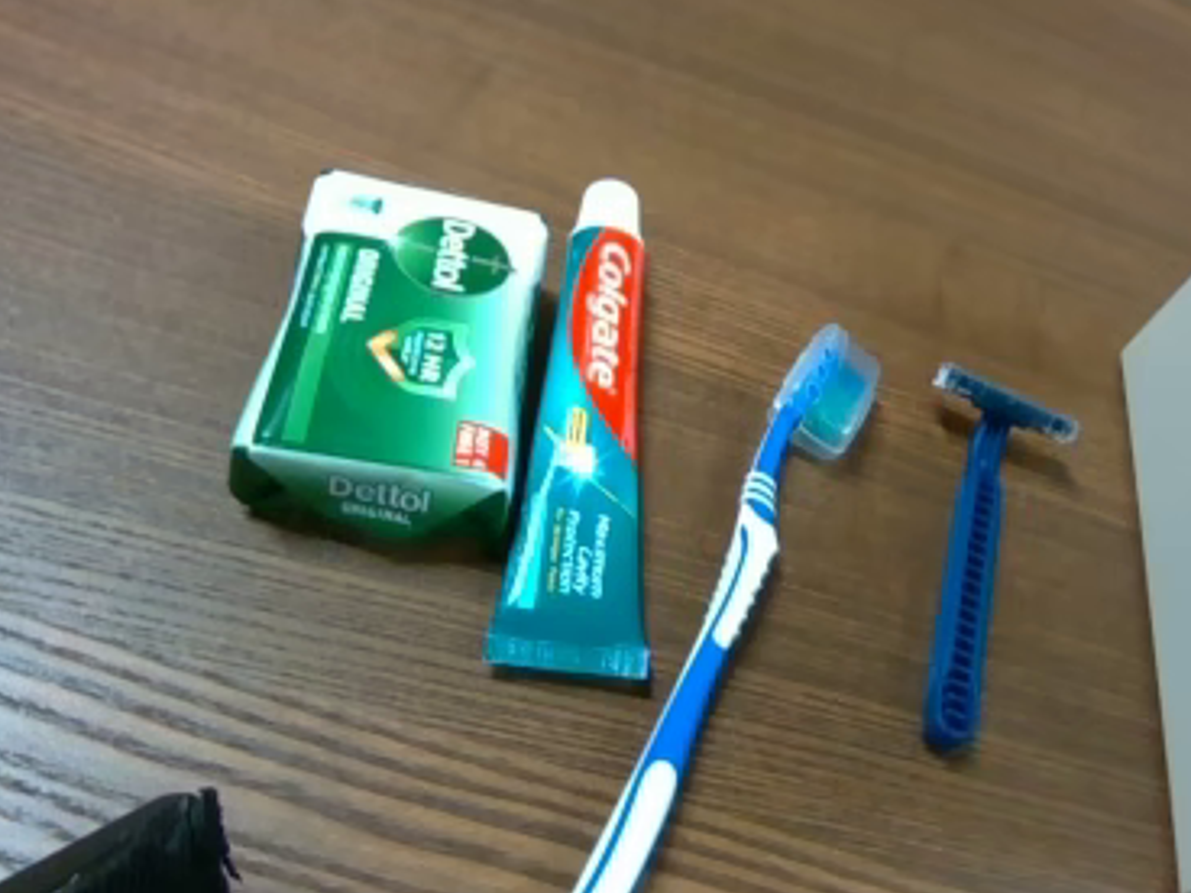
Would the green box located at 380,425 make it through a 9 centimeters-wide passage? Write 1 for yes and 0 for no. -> 1
